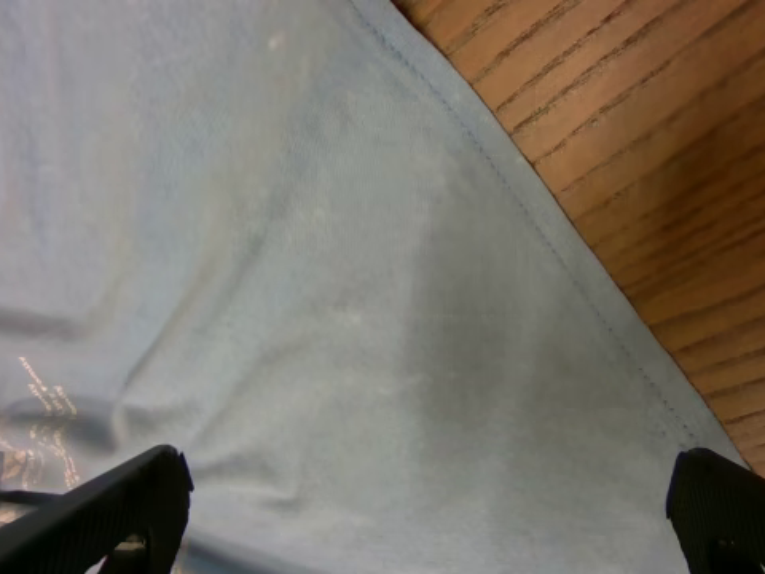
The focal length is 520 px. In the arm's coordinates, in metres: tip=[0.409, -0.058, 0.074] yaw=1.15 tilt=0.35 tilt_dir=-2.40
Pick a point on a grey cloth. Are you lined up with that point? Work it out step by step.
Grey cloth: pixel (265, 273)
Spot straight below the gripper: (510, 323)
Gap right in the picture ≈ -0.094 m
Gap up in the picture ≈ 0.008 m
Picture right, in the arm's axes = (cos(yaw), sin(yaw)) = (cos(1.15), sin(1.15)) = (0.408, 0.913)
Picture up, in the arm's axes = (-sin(yaw), cos(yaw)) = (-0.913, 0.408)
Move = gap right × picture right + gap up × picture up = -0.094 × (0.408, 0.913) + 0.008 × (-0.913, 0.408) = (-0.046, -0.083) m
Goal = tip + move = (0.409, -0.058) + (-0.046, -0.083) = (0.363, -0.141) m
Distance to move = √((-0.046)² + (-0.083)²) = 0.095 m
Lined up (within 0.02 m)? 0.095 ≥ 0.02, so no
